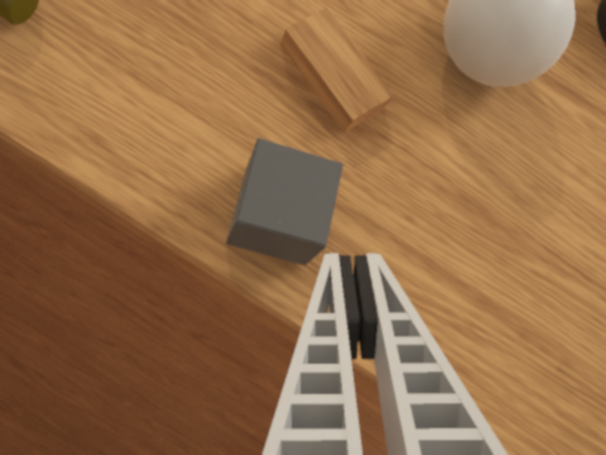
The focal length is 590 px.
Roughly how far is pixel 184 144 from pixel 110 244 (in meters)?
0.87

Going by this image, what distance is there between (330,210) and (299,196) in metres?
0.01

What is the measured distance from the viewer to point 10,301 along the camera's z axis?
3.278 feet

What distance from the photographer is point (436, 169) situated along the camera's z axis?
273 mm

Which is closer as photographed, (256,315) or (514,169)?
(256,315)

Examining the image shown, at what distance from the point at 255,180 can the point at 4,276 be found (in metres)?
0.94

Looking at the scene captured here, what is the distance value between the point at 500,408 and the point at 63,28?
0.25m

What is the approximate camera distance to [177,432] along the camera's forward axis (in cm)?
100.5

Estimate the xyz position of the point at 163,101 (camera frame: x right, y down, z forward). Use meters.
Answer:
(-0.060, -0.054, 0.251)

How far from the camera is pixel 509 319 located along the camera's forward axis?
26.2 centimetres

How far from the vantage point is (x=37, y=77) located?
0.24 meters

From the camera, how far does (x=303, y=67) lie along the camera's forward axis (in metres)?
0.27

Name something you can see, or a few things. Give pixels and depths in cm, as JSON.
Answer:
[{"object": "cube", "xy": [285, 202], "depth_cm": 21.5}, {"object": "ball", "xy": [508, 38], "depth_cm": 24.7}]

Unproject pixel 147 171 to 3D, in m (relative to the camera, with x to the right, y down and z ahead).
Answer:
(-0.064, -0.023, 0.241)

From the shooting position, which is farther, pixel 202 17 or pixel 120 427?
pixel 120 427

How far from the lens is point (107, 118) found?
9.59 inches

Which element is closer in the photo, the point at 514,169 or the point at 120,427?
the point at 514,169

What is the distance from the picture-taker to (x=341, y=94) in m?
0.26
